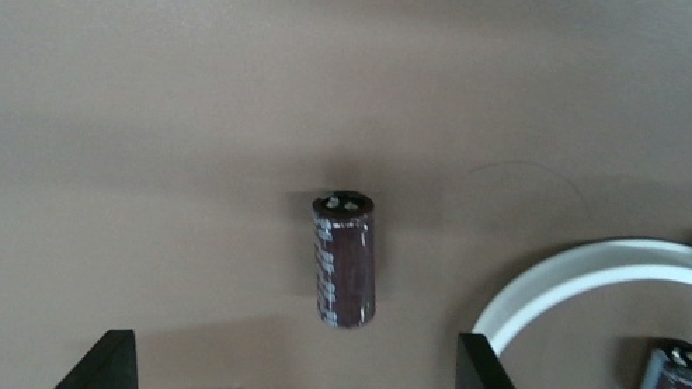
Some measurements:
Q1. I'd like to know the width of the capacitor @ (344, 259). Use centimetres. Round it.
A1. around 3 centimetres

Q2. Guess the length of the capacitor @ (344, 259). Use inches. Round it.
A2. around 3 inches

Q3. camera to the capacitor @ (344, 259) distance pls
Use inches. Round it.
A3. around 10 inches

